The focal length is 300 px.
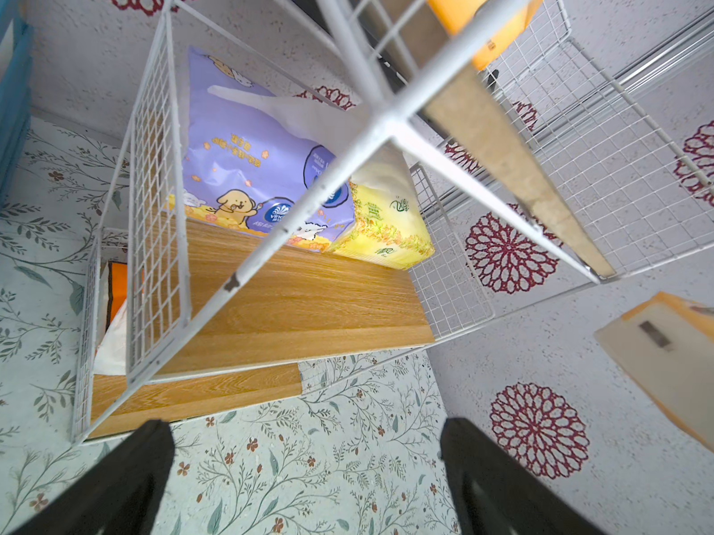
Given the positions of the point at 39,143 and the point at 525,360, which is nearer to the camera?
the point at 39,143

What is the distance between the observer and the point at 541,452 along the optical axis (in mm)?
709

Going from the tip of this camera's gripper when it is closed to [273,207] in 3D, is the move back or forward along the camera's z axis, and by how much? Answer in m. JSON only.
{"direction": "forward", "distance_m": 0.100}

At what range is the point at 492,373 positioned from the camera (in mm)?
784

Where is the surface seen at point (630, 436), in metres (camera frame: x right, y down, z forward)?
(0.493, 0.290, 0.631)

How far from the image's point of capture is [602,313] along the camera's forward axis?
0.675m

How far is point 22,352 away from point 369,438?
51.8cm

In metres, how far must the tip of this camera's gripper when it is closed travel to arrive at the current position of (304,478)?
0.420

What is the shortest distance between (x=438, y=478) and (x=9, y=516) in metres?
0.670

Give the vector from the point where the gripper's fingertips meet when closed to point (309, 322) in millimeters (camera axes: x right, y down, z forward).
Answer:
(-25, -10, 133)

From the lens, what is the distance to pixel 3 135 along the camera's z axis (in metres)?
0.244

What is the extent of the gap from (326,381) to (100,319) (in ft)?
1.207

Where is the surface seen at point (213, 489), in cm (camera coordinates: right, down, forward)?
(-17.3, 25.0, 33.9)

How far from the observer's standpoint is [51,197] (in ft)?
1.085

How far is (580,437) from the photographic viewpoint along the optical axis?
673mm

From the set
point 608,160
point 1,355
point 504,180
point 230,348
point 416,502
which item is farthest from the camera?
point 608,160

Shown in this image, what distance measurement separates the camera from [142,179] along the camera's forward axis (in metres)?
0.176

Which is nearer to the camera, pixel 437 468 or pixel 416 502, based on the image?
pixel 416 502

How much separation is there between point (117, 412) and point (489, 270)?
799 millimetres

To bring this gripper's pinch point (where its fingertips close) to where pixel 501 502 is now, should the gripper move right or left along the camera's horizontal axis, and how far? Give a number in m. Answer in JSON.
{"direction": "right", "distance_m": 0.046}

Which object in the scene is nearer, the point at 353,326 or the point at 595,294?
the point at 353,326

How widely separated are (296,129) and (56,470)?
367mm

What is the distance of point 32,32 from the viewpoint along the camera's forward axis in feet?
0.875

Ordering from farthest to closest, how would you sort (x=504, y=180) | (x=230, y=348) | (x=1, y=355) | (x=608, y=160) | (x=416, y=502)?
(x=608, y=160)
(x=416, y=502)
(x=1, y=355)
(x=230, y=348)
(x=504, y=180)

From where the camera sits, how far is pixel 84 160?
37.8cm

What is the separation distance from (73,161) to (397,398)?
698 millimetres

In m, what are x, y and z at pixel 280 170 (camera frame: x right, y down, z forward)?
(-0.052, -0.061, 0.194)
